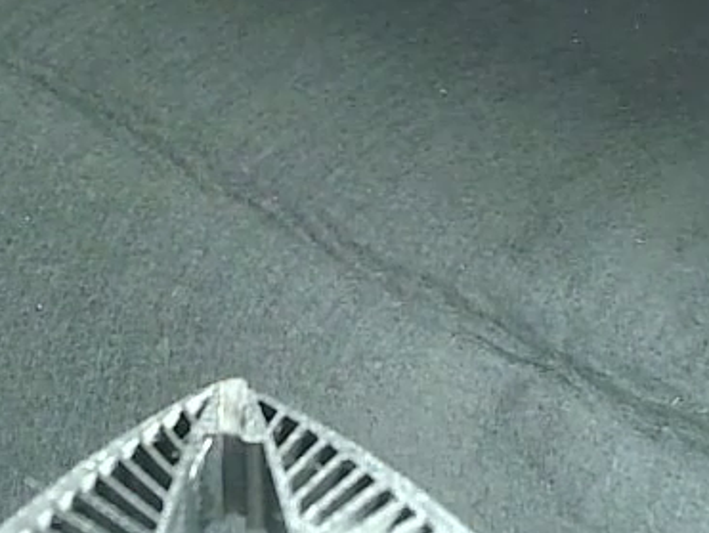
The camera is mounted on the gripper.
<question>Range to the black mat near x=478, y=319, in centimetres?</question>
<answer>26.6 cm.</answer>
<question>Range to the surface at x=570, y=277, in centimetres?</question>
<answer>27.8 cm.</answer>
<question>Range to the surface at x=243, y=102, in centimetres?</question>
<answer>32.0 cm.</answer>
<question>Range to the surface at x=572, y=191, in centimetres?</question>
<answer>30.0 cm.</answer>
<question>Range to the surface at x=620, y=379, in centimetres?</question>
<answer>25.6 cm.</answer>
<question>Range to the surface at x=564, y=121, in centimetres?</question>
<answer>32.1 cm.</answer>
